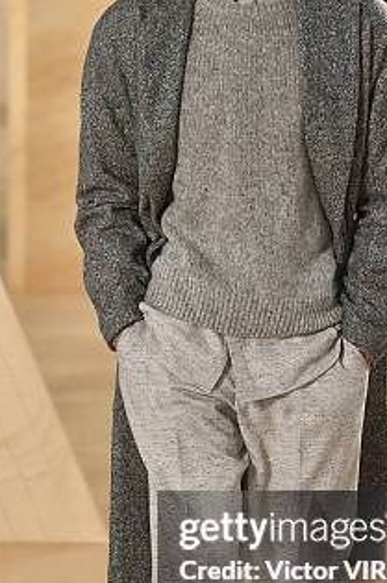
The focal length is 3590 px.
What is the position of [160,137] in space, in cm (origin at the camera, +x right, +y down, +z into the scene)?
(-5, -22, 507)

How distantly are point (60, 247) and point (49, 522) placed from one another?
4.96 m

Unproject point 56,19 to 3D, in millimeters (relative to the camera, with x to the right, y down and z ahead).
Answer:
(-491, -975, 12889)

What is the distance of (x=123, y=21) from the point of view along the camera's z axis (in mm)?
5124

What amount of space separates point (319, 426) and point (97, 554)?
292cm

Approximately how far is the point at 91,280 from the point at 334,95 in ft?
1.55

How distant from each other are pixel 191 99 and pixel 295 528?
67 centimetres

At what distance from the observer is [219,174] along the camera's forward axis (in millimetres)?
5072

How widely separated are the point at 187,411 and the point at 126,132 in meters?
0.41

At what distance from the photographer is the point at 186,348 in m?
5.14

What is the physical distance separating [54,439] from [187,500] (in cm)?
302

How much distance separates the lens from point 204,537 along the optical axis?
16.9ft

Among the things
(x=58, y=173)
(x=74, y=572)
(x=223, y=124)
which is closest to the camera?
(x=223, y=124)

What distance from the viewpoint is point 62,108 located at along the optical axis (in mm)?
13003

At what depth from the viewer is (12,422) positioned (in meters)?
8.18

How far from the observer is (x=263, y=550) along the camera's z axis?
525 centimetres

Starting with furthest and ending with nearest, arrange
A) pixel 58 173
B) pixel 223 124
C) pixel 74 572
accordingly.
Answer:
pixel 58 173
pixel 74 572
pixel 223 124

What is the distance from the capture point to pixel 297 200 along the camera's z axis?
5.09 meters

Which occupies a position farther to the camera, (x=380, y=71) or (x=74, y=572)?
(x=74, y=572)

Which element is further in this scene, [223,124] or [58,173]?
[58,173]

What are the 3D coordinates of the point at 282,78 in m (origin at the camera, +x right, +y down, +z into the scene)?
(0.13, -0.30, 5.06)

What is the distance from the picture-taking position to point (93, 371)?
11.1 metres

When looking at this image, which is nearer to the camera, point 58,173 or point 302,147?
point 302,147
